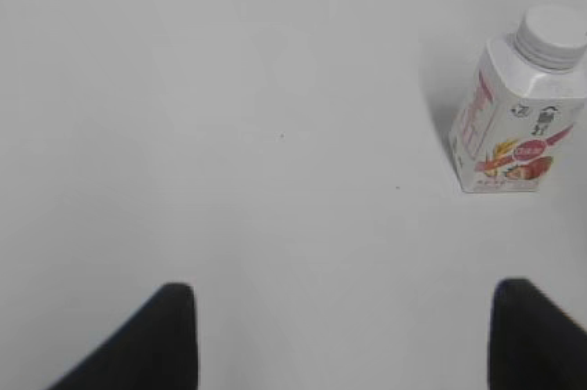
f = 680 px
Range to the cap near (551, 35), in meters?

0.39 meters

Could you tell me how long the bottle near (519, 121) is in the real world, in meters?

0.13 meters

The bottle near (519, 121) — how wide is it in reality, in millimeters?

66 millimeters

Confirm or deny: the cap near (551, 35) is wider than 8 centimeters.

no

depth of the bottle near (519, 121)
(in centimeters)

41 centimeters

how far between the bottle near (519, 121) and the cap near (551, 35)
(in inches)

2 inches

